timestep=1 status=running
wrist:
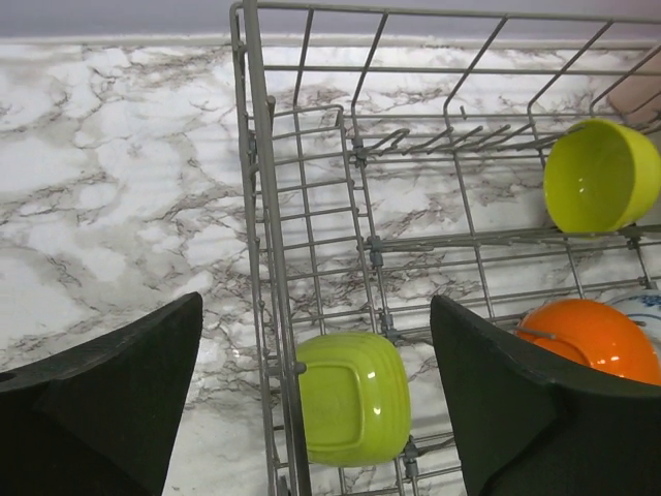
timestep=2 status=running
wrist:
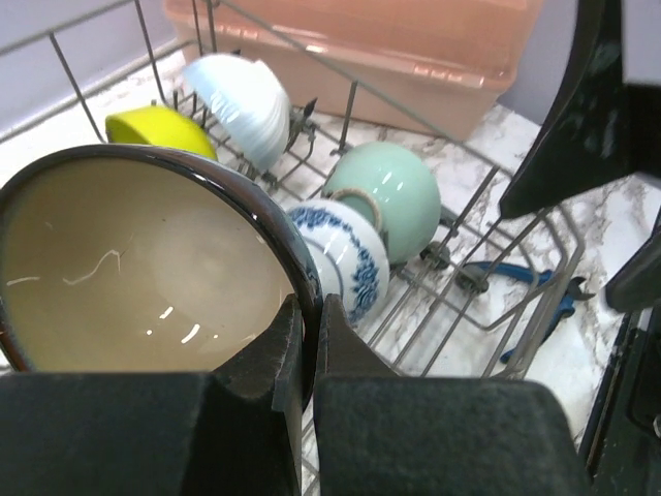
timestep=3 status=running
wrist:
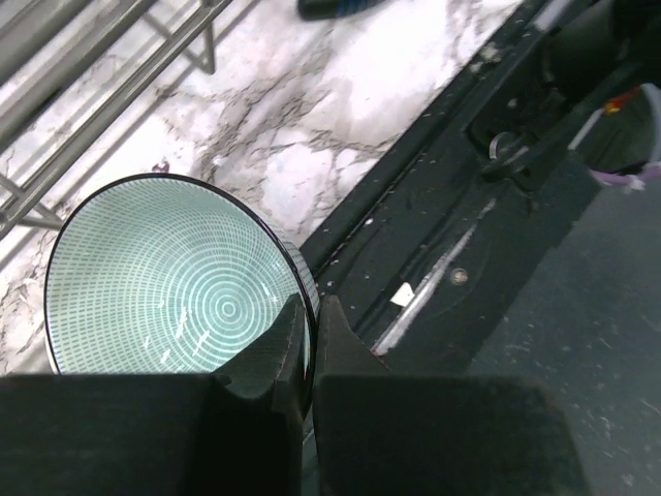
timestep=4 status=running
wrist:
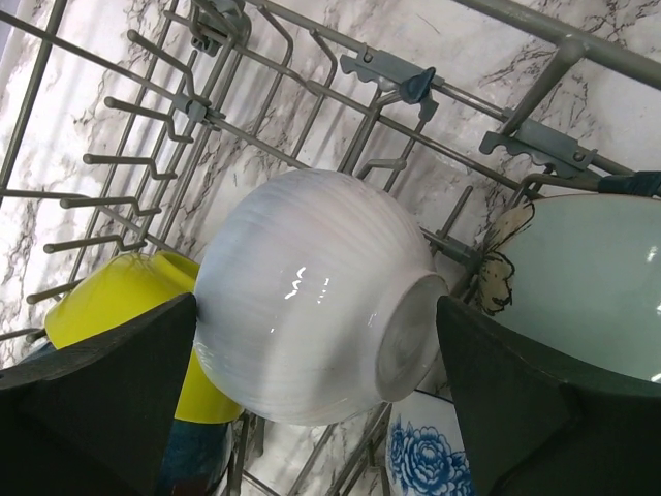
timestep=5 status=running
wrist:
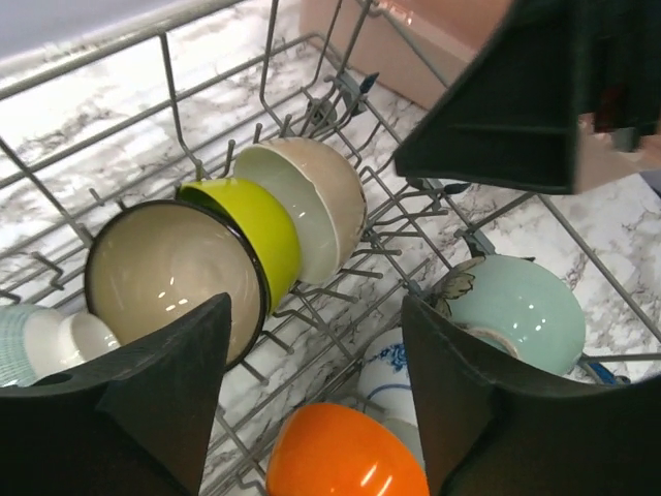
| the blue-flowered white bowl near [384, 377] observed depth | 0.276 m |
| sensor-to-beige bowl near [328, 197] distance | 0.264 m |
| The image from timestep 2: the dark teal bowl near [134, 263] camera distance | 0.165 m |
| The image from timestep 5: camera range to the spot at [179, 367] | 0.099 m |
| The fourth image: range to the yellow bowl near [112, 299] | 0.186 m |
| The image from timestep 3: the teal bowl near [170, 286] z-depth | 0.175 m |
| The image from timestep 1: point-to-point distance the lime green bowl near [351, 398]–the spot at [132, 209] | 0.289 m |
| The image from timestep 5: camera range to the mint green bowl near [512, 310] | 0.288 m |
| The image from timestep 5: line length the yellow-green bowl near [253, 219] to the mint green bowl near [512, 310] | 0.191 m |
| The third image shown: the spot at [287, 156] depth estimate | 0.260 m |
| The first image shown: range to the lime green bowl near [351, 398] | 0.278 m |
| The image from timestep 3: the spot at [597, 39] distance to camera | 0.246 m |
